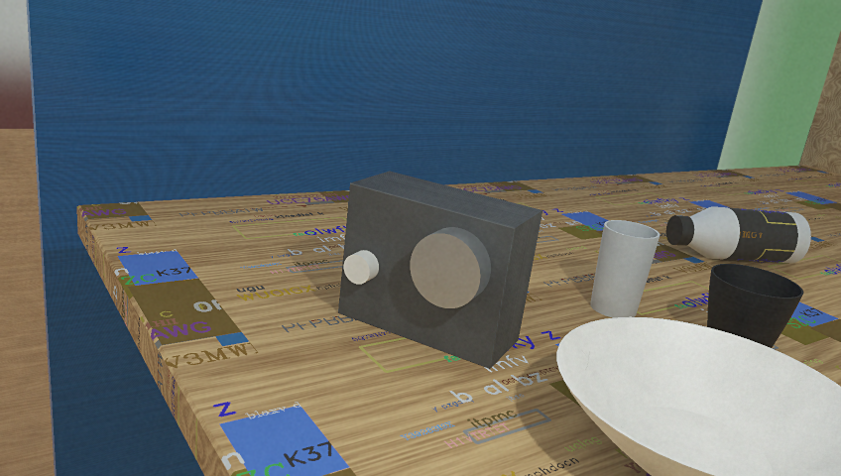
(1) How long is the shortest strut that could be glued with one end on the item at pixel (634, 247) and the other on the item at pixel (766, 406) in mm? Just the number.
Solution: 91
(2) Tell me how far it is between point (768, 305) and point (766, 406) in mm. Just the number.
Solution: 87
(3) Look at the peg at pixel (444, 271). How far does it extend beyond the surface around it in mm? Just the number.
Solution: 17
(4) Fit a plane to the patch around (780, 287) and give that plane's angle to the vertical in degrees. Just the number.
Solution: 7
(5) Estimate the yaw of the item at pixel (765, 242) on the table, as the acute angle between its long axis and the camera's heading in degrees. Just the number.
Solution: 78
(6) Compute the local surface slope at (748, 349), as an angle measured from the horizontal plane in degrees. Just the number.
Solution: 53
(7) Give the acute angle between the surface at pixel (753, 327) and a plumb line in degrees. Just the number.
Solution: 11
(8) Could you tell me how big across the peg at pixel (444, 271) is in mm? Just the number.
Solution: 48
